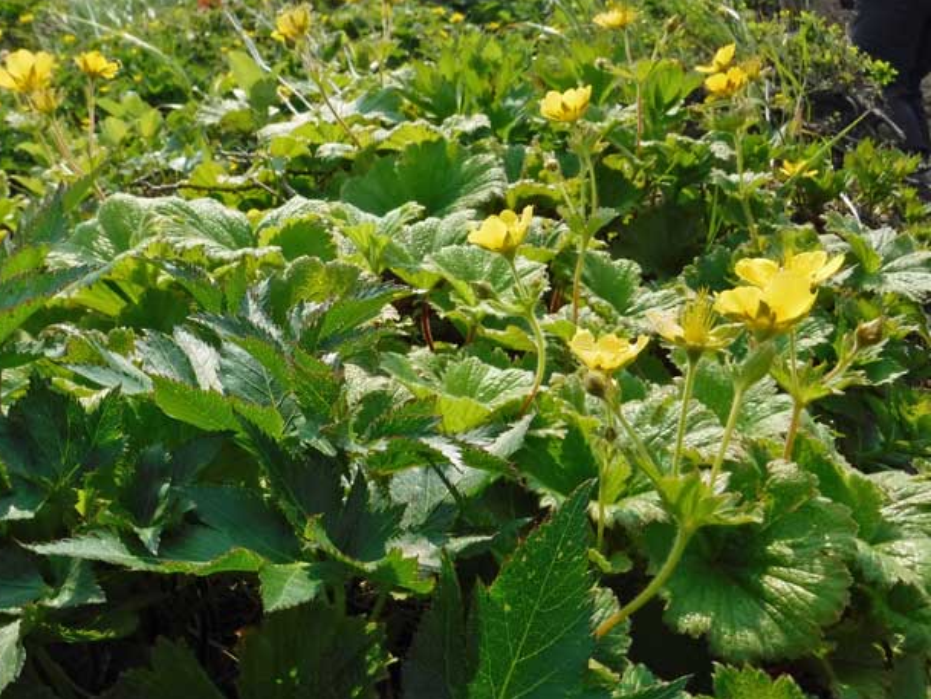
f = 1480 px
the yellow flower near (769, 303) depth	15.9 inches
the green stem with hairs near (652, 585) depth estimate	16.0 inches
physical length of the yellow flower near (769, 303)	1.1 inches
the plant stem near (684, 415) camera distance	16.1 inches
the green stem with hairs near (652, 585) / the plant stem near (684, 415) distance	1.9 inches
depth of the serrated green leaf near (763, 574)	17.6 inches
